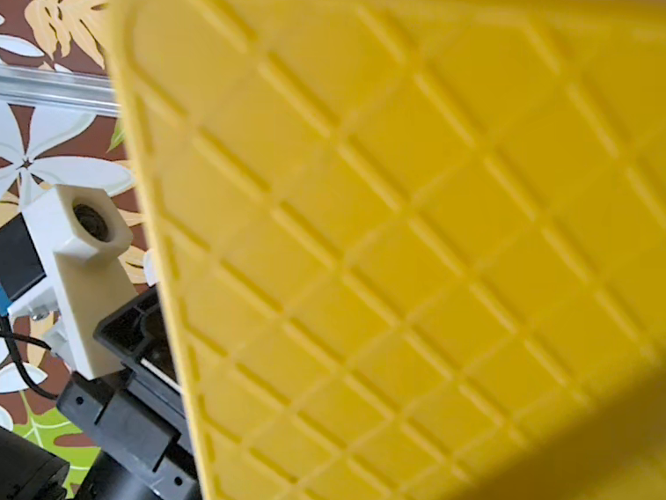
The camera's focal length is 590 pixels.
Operator: How far does the spot at <138, 417> lie from the point of view of this shot (millimeters)? Digits only.
Robot: 221
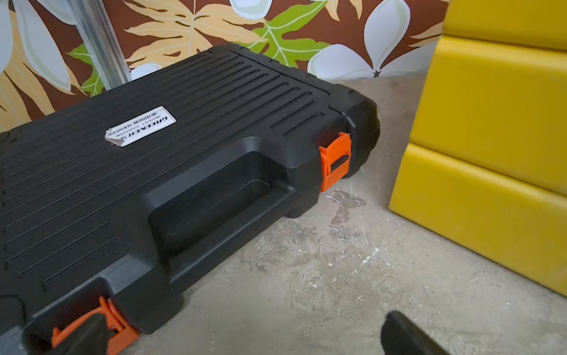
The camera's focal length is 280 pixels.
Operator: How far does the spot at <70, 309> lie from the point of view of this shot (millimeters)? Digits only.
Robot: 151
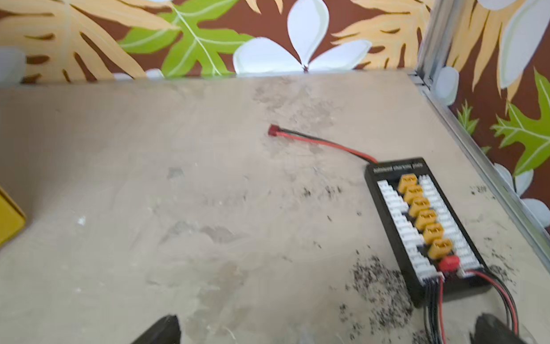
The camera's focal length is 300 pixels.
Operator: How far does the charging board @ <425, 228> lie from the point of view of this shot (millimeters)? Digits only.
Robot: 246
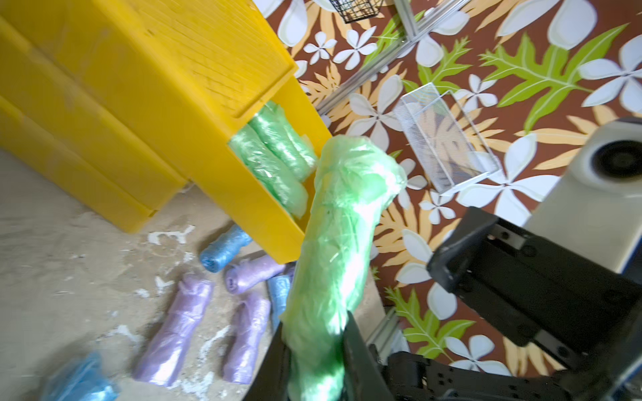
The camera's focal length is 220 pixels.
Operator: How far does the open drawer @ <243, 205> lie from the point of view of this shot (millimeters)? Digits only.
Robot: 198
